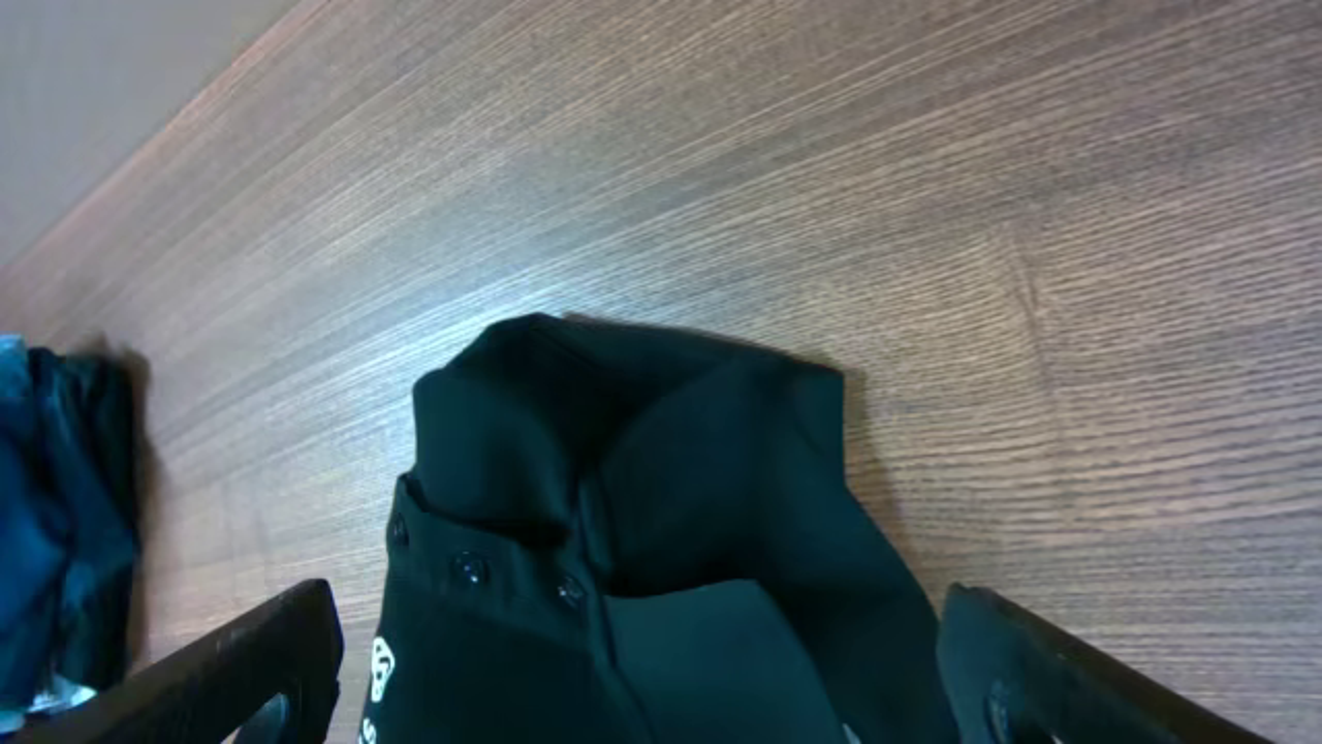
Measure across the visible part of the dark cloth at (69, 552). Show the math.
Physical span ≈ 22.6 cm
Edge pixels: (69, 358), (69, 678)
Apparent span = 678 - 358 = 320 px
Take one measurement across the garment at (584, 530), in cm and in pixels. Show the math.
Physical span ≈ 18.6 cm
Edge pixels: (387, 530), (876, 530)
Apparent span = 876 - 387 = 489 px
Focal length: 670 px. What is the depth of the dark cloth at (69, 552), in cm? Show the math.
Distance from the camera = focal length * physical span / apparent span = 670 * 22.6 / 320 = 47.3 cm
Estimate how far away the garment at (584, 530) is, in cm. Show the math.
Distance from the camera = focal length * physical span / apparent span = 670 * 18.6 / 489 = 25.5 cm
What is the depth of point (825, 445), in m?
0.239
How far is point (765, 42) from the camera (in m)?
0.262
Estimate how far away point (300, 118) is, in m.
0.415
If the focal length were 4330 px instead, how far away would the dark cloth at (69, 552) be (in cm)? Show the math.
Distance from the camera = focal length * physical span / apparent span = 4330 * 22.6 / 320 = 305.8 cm
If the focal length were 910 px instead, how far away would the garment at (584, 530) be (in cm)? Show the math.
Distance from the camera = focal length * physical span / apparent span = 910 * 18.6 / 489 = 34.6 cm
